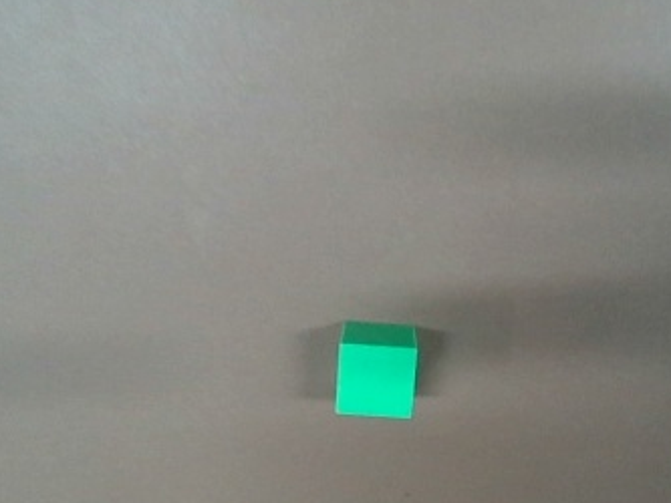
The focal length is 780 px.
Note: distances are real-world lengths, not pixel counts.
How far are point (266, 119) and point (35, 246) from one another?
127 mm

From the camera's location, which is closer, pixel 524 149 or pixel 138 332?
pixel 524 149

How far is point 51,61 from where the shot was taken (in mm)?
362

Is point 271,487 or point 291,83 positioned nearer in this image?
point 291,83

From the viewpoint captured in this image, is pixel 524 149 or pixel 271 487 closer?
pixel 524 149

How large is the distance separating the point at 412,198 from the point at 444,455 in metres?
0.131

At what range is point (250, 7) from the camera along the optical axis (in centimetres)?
35.2

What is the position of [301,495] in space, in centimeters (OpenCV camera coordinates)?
(-1.7, 12.6, 39.5)

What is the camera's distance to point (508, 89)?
351mm

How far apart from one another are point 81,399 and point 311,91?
18.9cm

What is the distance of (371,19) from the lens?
349 mm

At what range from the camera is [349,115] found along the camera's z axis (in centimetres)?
35.8

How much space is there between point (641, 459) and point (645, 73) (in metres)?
0.188

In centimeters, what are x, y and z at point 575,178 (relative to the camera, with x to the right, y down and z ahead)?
(11.0, -3.4, 35.6)

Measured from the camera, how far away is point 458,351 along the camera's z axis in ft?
1.231

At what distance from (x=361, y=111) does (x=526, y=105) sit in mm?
74

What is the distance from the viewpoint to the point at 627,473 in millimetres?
380

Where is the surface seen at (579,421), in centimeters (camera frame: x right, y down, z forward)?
(12.1, 8.5, 37.7)

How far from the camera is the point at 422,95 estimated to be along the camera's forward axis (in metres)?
0.354

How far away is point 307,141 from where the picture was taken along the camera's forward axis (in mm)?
362
